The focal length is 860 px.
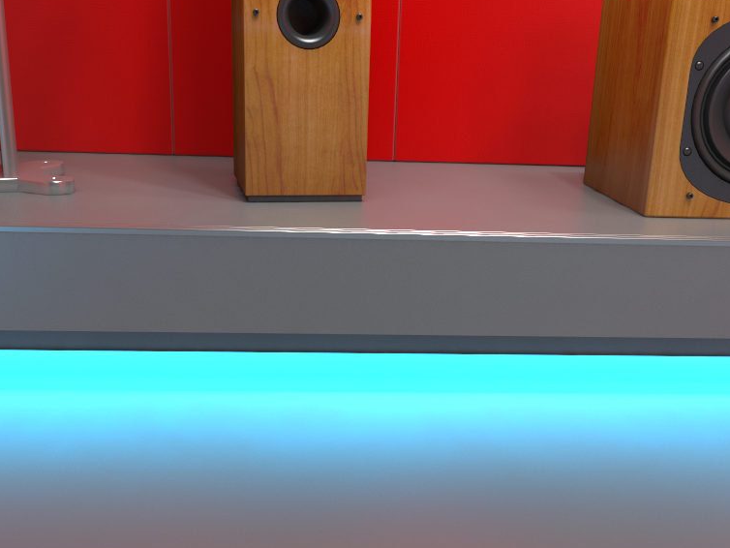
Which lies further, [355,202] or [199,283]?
[355,202]

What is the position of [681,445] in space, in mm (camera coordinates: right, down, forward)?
(432, 235, 1156)

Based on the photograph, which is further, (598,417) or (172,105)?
(172,105)

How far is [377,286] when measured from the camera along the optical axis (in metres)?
1.24

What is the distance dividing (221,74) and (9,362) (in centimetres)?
83

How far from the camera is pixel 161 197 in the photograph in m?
1.45

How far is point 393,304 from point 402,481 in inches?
11.8

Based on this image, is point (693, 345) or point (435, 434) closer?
point (435, 434)

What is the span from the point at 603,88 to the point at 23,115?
1.24 meters

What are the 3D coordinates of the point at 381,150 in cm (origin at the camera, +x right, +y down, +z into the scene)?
(4, -28, 198)

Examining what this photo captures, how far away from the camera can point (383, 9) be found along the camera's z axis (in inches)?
75.0

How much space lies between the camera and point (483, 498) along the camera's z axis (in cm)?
100

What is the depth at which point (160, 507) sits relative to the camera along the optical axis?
97cm

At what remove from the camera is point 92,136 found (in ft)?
6.38

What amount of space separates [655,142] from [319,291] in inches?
23.8

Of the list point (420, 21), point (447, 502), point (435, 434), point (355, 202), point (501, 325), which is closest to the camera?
point (447, 502)

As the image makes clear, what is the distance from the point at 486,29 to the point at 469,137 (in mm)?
239

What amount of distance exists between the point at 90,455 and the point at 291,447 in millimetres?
253

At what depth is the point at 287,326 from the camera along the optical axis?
125 centimetres

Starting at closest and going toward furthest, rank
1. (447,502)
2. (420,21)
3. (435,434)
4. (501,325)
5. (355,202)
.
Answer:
(447,502), (435,434), (501,325), (355,202), (420,21)

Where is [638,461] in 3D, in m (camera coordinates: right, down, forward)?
(0.36, 0.25, 1.11)

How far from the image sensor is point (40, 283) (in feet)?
3.99

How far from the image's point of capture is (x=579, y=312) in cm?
127
